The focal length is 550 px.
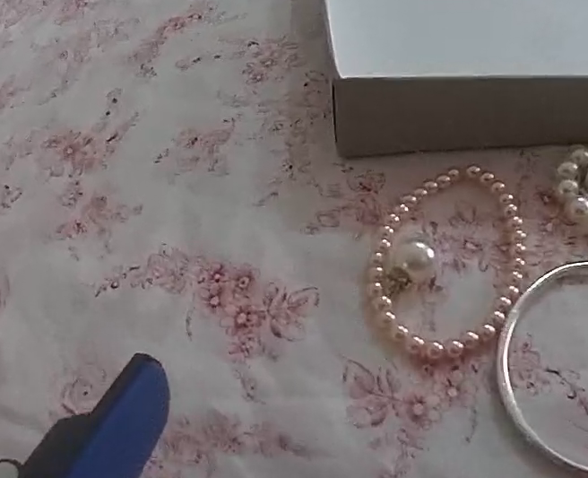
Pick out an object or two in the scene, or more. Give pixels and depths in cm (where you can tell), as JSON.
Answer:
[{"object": "pink pearl bracelet", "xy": [446, 268]}, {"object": "thin silver bangle", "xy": [505, 368]}, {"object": "pink floral cloth", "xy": [30, 210], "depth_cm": 20.1}]

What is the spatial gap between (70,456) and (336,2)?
0.254 meters

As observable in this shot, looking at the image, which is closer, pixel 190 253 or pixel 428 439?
pixel 428 439

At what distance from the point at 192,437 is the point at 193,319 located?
37mm

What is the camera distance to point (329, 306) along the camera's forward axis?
161mm

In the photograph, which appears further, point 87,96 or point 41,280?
point 87,96

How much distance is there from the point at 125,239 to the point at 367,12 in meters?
0.167

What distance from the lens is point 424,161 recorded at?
19.4 cm

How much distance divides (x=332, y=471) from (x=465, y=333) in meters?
0.053

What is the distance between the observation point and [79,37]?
0.284 meters

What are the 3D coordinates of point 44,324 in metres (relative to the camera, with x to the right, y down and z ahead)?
(-0.083, 0.028, 0.167)

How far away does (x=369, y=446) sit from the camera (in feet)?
0.438

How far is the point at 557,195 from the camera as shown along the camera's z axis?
17.3 cm

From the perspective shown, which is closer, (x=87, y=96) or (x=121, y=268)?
(x=121, y=268)

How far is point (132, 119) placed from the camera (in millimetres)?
227

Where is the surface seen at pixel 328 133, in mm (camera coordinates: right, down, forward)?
(13, -40, 208)

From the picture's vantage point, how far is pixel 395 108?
0.582ft

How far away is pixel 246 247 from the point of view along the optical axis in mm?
178
